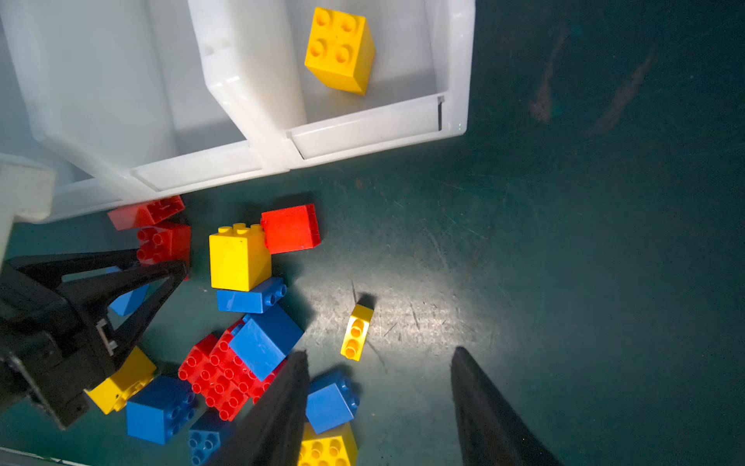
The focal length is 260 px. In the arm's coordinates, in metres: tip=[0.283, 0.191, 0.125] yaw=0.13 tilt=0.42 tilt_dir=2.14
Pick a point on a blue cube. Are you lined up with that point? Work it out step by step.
Blue cube: pixel (332, 399)
Going straight down, the gripper lands at: (397, 272)
Gap right in the image: about -0.051 m
Gap up in the image: about -0.097 m
Image right, in the arm's axes = (cos(yaw), sin(yaw)) = (cos(0.13), sin(0.13)) = (0.992, 0.130)
Image up, in the arm's axes = (-sin(yaw), cos(yaw)) = (-0.130, 0.992)
Move = gap right * image right + gap up * image up = -0.051 * (0.992, 0.130) + (-0.097) * (-0.130, 0.992) = (-0.038, -0.103) m
Target = tip + move = (0.283, 0.191) + (-0.038, -0.103) = (0.245, 0.088) m
Distance to move = sqrt((-0.038)^2 + (-0.103)^2) = 0.110 m
Lined up (within 0.02 m)? 0.110 >= 0.02, so no
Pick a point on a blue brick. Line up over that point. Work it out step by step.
Blue brick: pixel (161, 408)
Going straight down, the gripper lands at: (397, 272)
Gap right in the image: about -0.199 m
Gap up in the image: about -0.114 m
Image right, in the arm's axes = (cos(yaw), sin(yaw)) = (cos(0.13), sin(0.13)) = (0.992, 0.130)
Image up, in the arm's axes = (-sin(yaw), cos(yaw)) = (-0.130, 0.992)
Move = gap right * image right + gap up * image up = -0.199 * (0.992, 0.130) + (-0.114) * (-0.130, 0.992) = (-0.183, -0.139) m
Target = tip + move = (0.283, 0.191) + (-0.183, -0.139) = (0.100, 0.052) m
Distance to move = sqrt((-0.183)^2 + (-0.139)^2) = 0.230 m
Already lined up (within 0.02 m)? 0.230 >= 0.02, so no
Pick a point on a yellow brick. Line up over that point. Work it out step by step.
Yellow brick: pixel (239, 253)
Going straight down, the gripper lands at: (397, 272)
Gap right in the image: about -0.115 m
Gap up in the image: about 0.018 m
Image right, in the arm's axes = (cos(yaw), sin(yaw)) = (cos(0.13), sin(0.13)) = (0.992, 0.130)
Image up, in the arm's axes = (-sin(yaw), cos(yaw)) = (-0.130, 0.992)
Move = gap right * image right + gap up * image up = -0.115 * (0.992, 0.130) + 0.018 * (-0.130, 0.992) = (-0.116, 0.003) m
Target = tip + move = (0.283, 0.191) + (-0.116, 0.003) = (0.167, 0.194) m
Distance to move = sqrt((-0.116)^2 + 0.003^2) = 0.116 m
Already lined up (within 0.02 m)? 0.116 >= 0.02, so no
